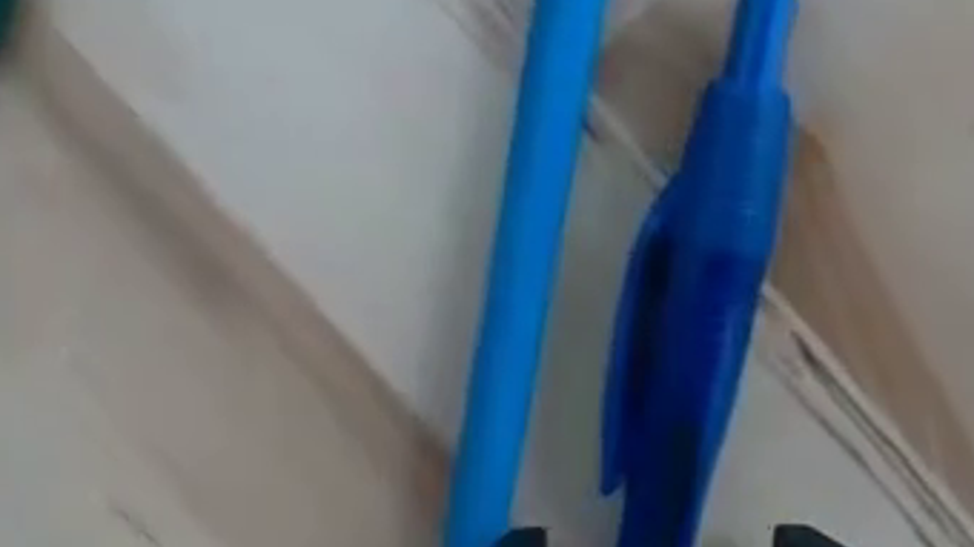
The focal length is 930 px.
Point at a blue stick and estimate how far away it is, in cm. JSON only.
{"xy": [522, 221], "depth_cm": 10.4}
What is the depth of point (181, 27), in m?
0.112
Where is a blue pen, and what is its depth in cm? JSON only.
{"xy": [709, 236], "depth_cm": 9.9}
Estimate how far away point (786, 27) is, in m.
0.097
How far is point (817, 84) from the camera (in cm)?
10.1
